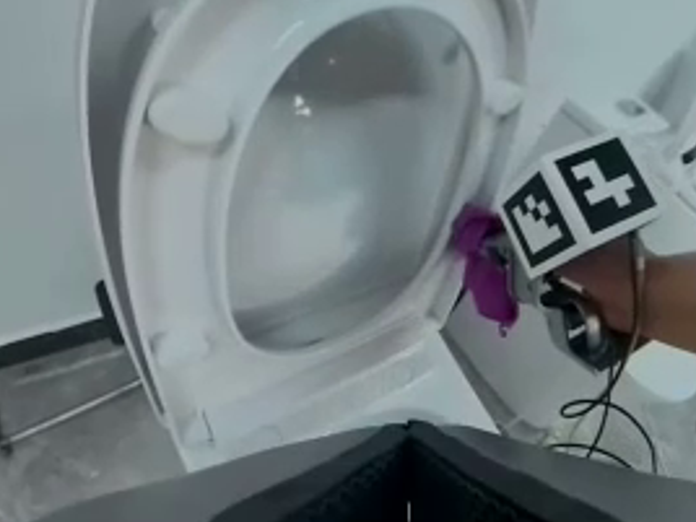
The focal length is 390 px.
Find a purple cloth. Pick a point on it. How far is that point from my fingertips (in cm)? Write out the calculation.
Where the fingertips would meet: pixel (424, 407), depth ≈ 11.0 cm
Purple cloth: pixel (476, 227), depth ≈ 39.8 cm
Forward = object depth - fingertip depth = 39.8 - 11.0 = 28.8 cm
Right of the fingertips ≈ 7.2 cm
Down from the fingertips ≈ -5.3 cm
Distance = sqrt(forward^2 + right^2 + down^2) = sqrt(28.8^2 + 7.2^2 + (-5.3)^2) = 30.2 cm
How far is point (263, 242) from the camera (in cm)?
36.5
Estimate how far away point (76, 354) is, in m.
0.770
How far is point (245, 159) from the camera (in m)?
0.294
